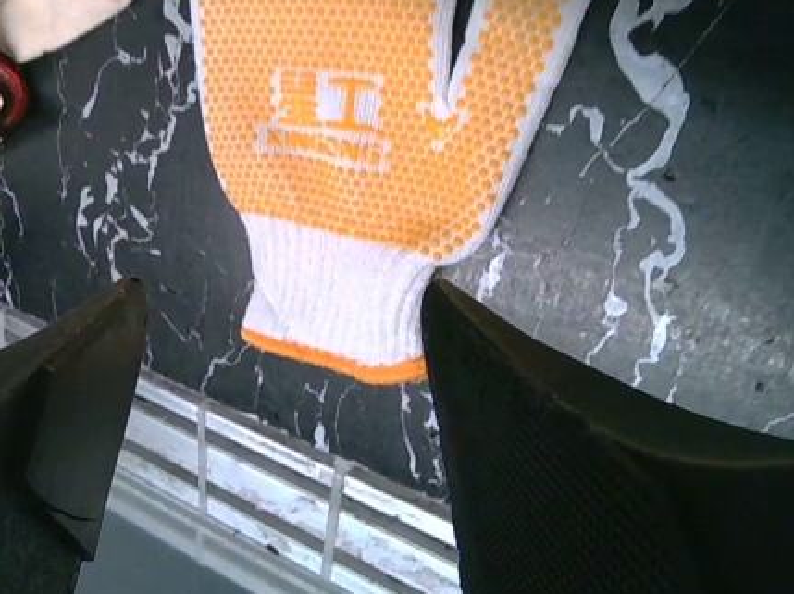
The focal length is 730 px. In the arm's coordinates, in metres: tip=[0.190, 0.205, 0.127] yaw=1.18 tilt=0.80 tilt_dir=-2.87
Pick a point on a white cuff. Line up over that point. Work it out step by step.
White cuff: at (337, 300)
Spot straight below the gripper: (460, 188)
Gap right in the picture ≈ -0.044 m
Gap up in the picture ≈ -0.048 m
Picture right, in the arm's axes = (cos(yaw), sin(yaw)) = (cos(1.18), sin(1.18)) = (0.381, 0.925)
Picture up, in the arm's axes = (-sin(yaw), cos(yaw)) = (-0.925, 0.381)
Move = gap right · picture right + gap up · picture up = -0.044 · (0.381, 0.925) + (-0.048) · (-0.925, 0.381) = (0.028, -0.059) m
New position = tip + move = (0.190, 0.205) + (0.028, -0.059) = (0.218, 0.146) m
Length of the move = √(0.028² + (-0.059)²) = 0.065 m
Lined up to begin with (within 0.02 m)? 0.065 ≥ 0.02, so no
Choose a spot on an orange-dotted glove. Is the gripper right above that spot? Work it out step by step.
Orange-dotted glove: at (365, 154)
Spot straight below the gripper: (460, 188)
Gap right in the picture ≈ -0.034 m
Gap up in the picture ≈ 0.007 m
Picture right, in the arm's axes = (cos(yaw), sin(yaw)) = (cos(1.18), sin(1.18)) = (0.381, 0.925)
Picture up, in the arm's axes = (-sin(yaw), cos(yaw)) = (-0.925, 0.381)
Move = gap right · picture right + gap up · picture up = -0.034 · (0.381, 0.925) + 0.007 · (-0.925, 0.381) = (-0.019, -0.029) m
New position = tip + move = (0.190, 0.205) + (-0.019, -0.029) = (0.171, 0.176) m
Length of the move = √((-0.019)² + (-0.029)²) = 0.035 m
Lined up (within 0.02 m)? 0.035 ≥ 0.02, so no
